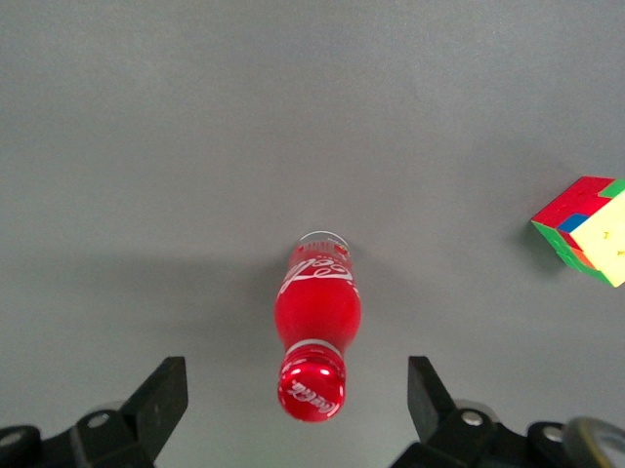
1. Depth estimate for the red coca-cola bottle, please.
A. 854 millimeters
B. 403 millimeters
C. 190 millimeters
C
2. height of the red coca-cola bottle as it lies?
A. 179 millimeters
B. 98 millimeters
A
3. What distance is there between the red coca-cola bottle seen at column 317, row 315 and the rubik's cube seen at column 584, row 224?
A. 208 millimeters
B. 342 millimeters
A
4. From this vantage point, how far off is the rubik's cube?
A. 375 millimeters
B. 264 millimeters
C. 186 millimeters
B
